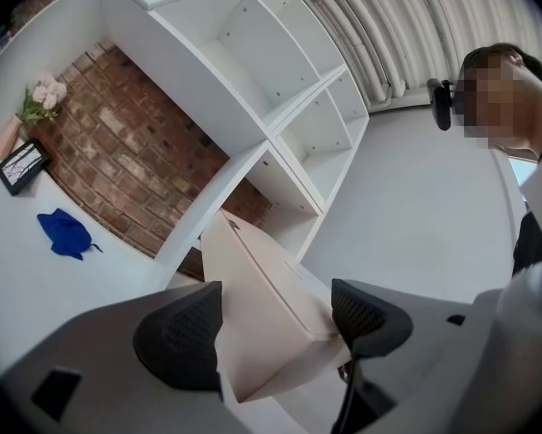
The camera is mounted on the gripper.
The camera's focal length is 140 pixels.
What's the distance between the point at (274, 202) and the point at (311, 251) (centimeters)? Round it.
37

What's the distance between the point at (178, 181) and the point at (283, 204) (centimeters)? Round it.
37

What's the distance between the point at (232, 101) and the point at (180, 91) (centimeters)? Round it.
19

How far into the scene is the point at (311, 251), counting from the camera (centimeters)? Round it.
73

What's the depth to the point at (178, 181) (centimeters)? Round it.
44

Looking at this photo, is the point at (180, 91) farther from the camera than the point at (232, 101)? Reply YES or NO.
YES

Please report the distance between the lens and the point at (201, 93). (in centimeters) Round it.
24

